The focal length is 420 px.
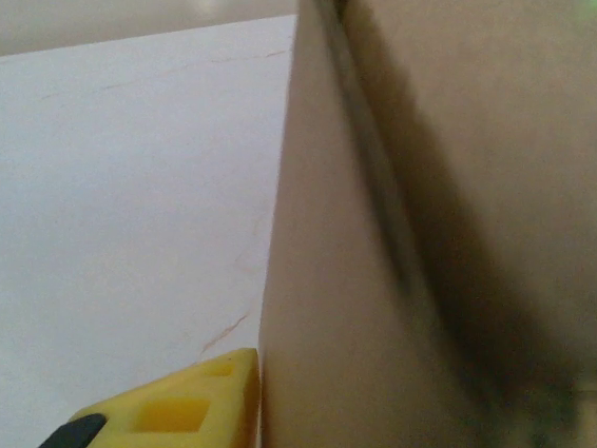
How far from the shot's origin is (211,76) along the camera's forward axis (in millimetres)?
321

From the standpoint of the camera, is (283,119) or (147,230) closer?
(147,230)

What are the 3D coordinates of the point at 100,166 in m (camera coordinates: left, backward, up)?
(0.118, -0.243, 0.035)

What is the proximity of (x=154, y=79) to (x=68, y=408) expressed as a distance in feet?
0.779

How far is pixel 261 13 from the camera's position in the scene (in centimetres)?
41.3

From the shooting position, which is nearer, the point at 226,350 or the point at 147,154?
the point at 226,350

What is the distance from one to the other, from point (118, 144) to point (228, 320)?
14.2cm

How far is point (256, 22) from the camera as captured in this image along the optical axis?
0.393 m

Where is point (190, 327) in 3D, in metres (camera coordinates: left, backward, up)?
(0.048, -0.185, -0.046)

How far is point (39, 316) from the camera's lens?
179 millimetres

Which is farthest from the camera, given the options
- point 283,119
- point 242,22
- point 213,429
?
point 242,22

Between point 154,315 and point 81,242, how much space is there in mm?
59

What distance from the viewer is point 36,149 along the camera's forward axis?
0.246 m

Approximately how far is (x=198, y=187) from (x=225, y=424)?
0.633 ft

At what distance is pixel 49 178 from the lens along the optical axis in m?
0.231

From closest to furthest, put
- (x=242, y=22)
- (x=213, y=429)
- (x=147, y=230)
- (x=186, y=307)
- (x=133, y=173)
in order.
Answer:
(x=213, y=429), (x=186, y=307), (x=147, y=230), (x=133, y=173), (x=242, y=22)

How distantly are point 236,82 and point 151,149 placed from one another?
0.324 feet

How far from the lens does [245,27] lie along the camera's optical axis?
0.382 m

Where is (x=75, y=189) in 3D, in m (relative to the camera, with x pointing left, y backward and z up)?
(0.126, -0.229, 0.020)

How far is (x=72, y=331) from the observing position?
0.176 meters

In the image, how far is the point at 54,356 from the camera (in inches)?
6.64

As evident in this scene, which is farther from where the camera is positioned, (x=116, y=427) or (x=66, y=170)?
(x=66, y=170)

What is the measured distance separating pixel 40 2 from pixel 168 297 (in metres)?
0.271
